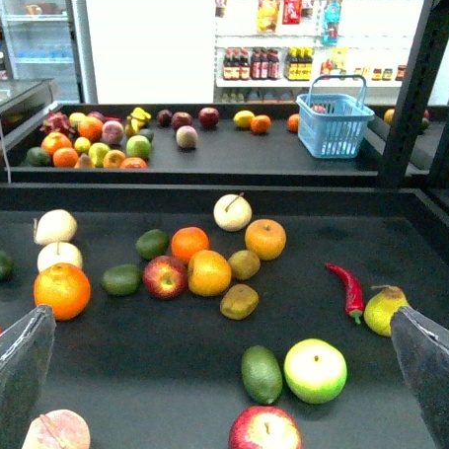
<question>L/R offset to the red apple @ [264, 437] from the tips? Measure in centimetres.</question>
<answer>8.3 centimetres right</answer>
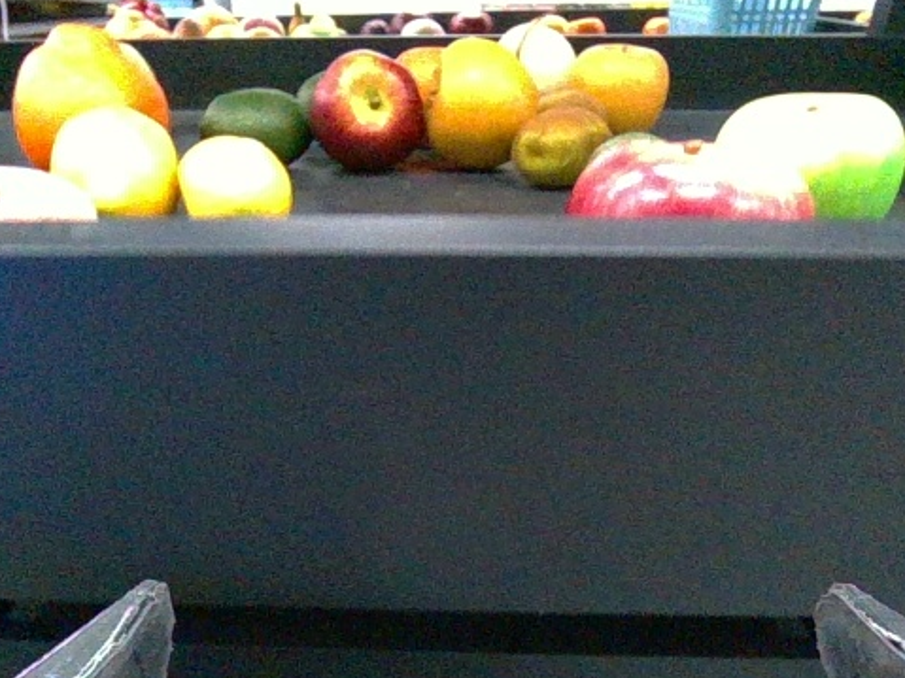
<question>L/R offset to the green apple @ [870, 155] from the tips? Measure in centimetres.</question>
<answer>21.7 centimetres right</answer>
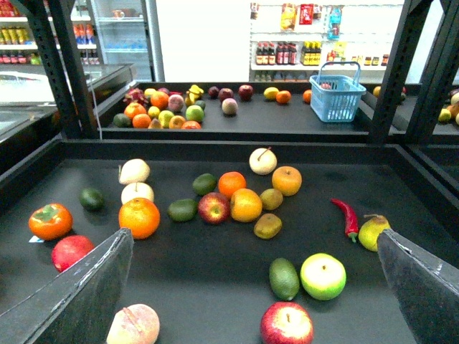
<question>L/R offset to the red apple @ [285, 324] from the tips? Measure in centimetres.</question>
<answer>8.3 centimetres right</answer>
